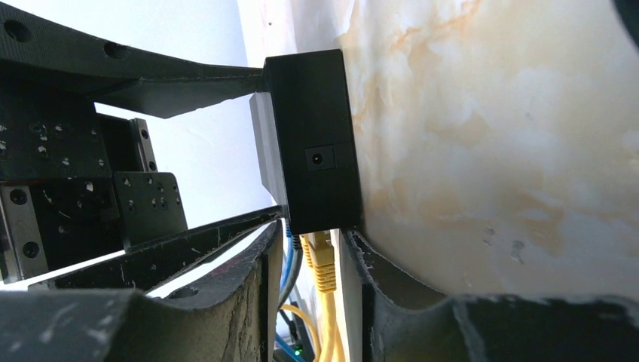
The distance from the camera to point (420, 64) comes out to 0.073 meters.
Straight-line distance, point (481, 250) to point (353, 170): 0.067 meters.
Between point (353, 170) and point (426, 234), the one lying at greater depth is point (353, 170).
From the viewpoint of this photo, point (25, 259) is 0.117 meters away.
Point (589, 259) sits 0.044 meters from the camera.
The camera is separated from point (481, 250) by 0.065 meters.
Relative to the camera, point (312, 161) sits at a depth of 0.124 meters.
